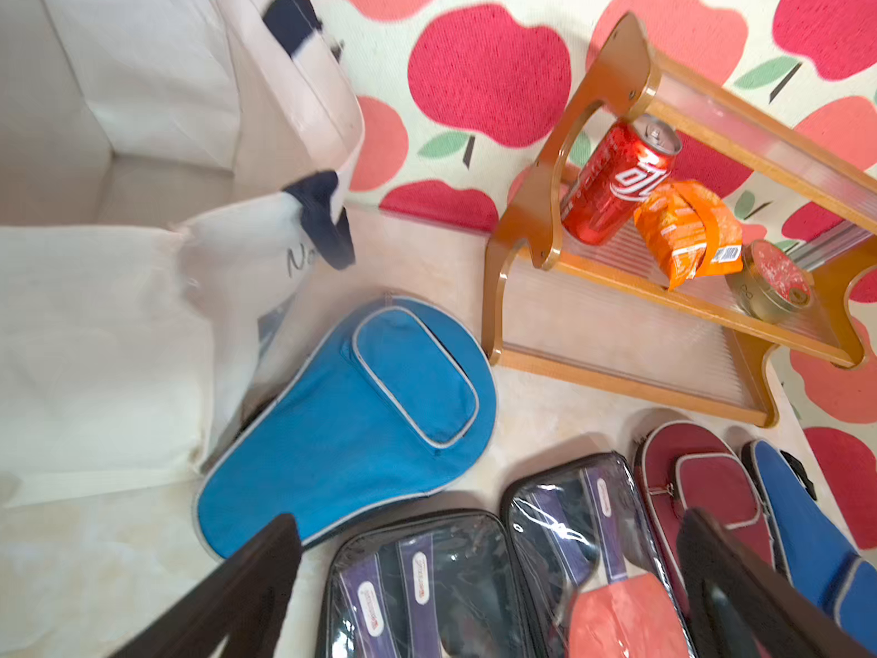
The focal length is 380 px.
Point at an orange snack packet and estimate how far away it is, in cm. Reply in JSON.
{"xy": [689, 228], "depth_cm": 40.4}
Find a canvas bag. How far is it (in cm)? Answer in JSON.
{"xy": [116, 324], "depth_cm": 16.7}
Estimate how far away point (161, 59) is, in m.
0.343
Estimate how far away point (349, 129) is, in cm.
25.9
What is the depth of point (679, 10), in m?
0.379
